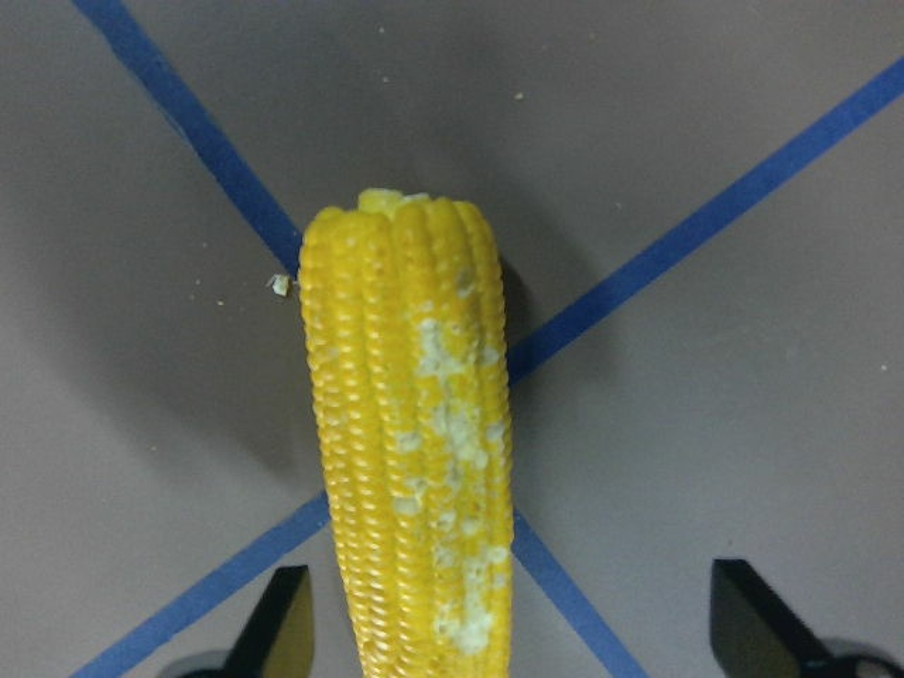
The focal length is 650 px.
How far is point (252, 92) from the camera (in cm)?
18.0
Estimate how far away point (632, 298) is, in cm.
20.5
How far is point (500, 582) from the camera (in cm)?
17.5
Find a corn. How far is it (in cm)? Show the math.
Location: (410, 451)
Endpoints: (320, 439), (510, 429)
Size in pixels = sqrt((510 - 320)^2 + (439 - 429)^2) = 190 px
True size: about 4.9 cm
Distance = focal length * true size / size in pixels = 650 * 4.9 / 190 = 16.8 cm
